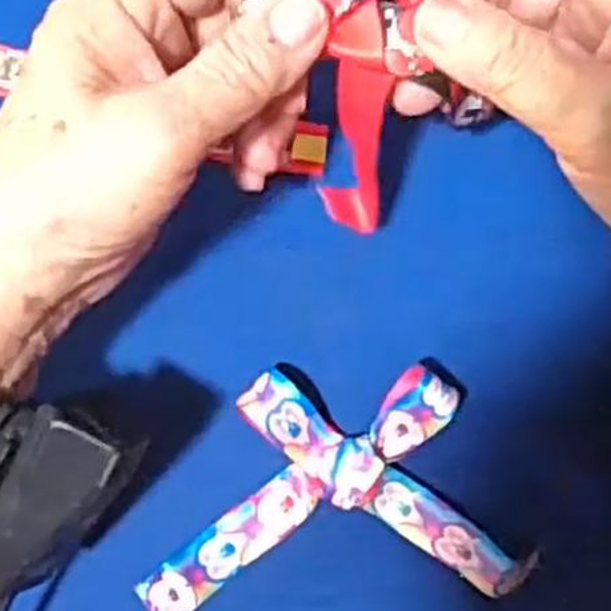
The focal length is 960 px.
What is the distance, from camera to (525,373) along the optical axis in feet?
1.182

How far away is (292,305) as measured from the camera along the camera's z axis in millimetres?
381

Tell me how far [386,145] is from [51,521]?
18.6 cm

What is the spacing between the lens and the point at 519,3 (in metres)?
0.305

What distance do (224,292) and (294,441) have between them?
6.6 centimetres

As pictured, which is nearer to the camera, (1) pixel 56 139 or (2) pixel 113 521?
(1) pixel 56 139

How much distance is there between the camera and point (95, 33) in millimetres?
276

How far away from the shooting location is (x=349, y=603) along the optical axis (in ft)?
1.178

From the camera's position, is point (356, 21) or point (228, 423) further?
point (228, 423)

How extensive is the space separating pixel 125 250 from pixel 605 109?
0.145m

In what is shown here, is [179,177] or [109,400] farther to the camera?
[109,400]

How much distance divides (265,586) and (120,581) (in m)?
0.053

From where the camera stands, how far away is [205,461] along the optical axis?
0.364 m

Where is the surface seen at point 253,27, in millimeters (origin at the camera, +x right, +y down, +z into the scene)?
(-15, -81, 280)

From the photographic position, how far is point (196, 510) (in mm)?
361

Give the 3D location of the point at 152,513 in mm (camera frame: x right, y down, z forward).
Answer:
(-57, 77, 360)

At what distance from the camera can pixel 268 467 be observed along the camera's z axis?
36.4 cm

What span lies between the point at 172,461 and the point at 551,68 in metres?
0.200

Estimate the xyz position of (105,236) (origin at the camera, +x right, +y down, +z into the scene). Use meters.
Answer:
(-0.056, -0.020, 0.275)

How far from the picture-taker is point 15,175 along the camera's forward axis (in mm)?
273
